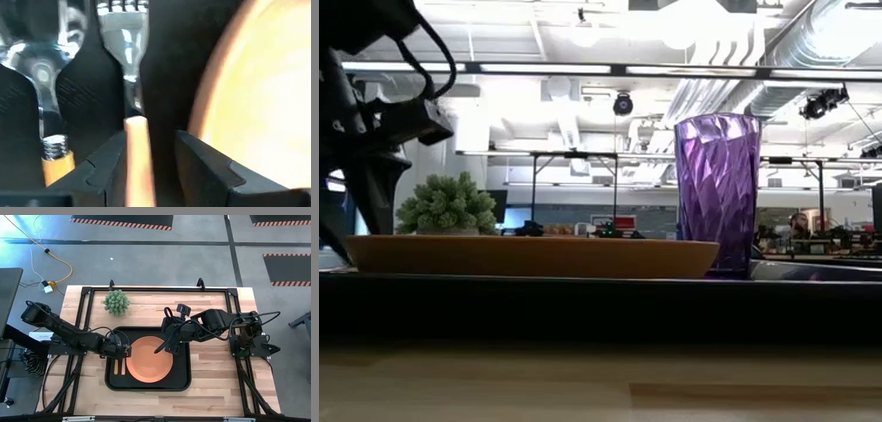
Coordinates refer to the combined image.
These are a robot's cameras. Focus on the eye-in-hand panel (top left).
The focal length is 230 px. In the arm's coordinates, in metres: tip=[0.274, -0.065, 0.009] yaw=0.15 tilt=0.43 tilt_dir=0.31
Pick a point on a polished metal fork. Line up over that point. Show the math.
Polished metal fork: pixel (126, 50)
Going straight down, the gripper lands at: (147, 136)
Gap right in the picture: about -0.009 m
Gap up in the picture: about 0.042 m
Picture right, in the arm's axes = (cos(yaw), sin(yaw)) = (cos(0.15), sin(0.15)) = (0.989, 0.149)
Picture up, in the arm's axes = (-sin(yaw), cos(yaw)) = (-0.149, 0.989)
Move = gap right * picture right + gap up * picture up = -0.009 * (0.989, 0.149) + 0.042 * (-0.149, 0.989) = (-0.015, 0.040) m
New position = tip + move = (0.274, -0.065) + (-0.015, 0.040) = (0.259, -0.025) m
Length of the move = sqrt((-0.015)^2 + 0.040^2) = 0.043 m
Lined up before the move (within 0.02 m)? 0.043 >= 0.02, so no
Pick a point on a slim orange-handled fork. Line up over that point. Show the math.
Slim orange-handled fork: pixel (131, 78)
Going straight down, the gripper lands at: (147, 136)
Gap right in the picture: about -0.006 m
Gap up in the picture: about 0.029 m
Picture right, in the arm's axes = (cos(yaw), sin(yaw)) = (cos(0.15), sin(0.15)) = (0.989, 0.149)
Picture up, in the arm's axes = (-sin(yaw), cos(yaw)) = (-0.149, 0.989)
Move = gap right * picture right + gap up * picture up = -0.006 * (0.989, 0.149) + 0.029 * (-0.149, 0.989) = (-0.010, 0.028) m
New position = tip + move = (0.274, -0.065) + (-0.010, 0.028) = (0.264, -0.037) m
Length of the move = sqrt((-0.010)^2 + 0.028^2) = 0.030 m
Lined up before the move (within 0.02 m)? 0.030 >= 0.02, so no
